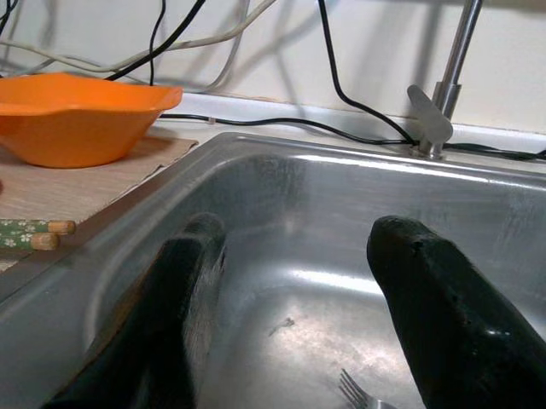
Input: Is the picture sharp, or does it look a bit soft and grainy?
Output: It looks a bit soft and grainy, though the main objects are still easy to make out.
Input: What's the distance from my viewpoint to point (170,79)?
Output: About 50 cm.
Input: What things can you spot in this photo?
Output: I can see a metal sink with a fork in it, a faucet, an orange bowl, several cables, green patterned sticks with wooden ends, and two dark gripper fingers.
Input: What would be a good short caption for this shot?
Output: Robot gripper reaching over a kitchen sink
